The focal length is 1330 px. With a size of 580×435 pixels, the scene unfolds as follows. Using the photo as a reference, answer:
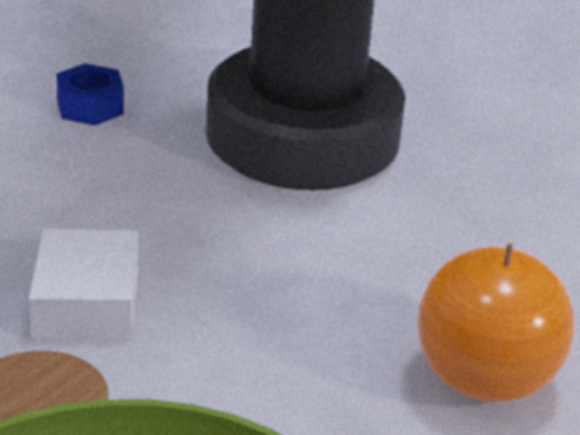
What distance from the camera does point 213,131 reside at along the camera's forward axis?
2.181 ft

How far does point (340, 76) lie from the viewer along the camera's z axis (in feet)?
2.107

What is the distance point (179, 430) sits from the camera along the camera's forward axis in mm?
465

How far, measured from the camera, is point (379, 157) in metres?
0.657

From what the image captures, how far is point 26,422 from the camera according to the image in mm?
455

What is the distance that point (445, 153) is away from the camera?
691mm

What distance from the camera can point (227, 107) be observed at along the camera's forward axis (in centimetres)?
65.0
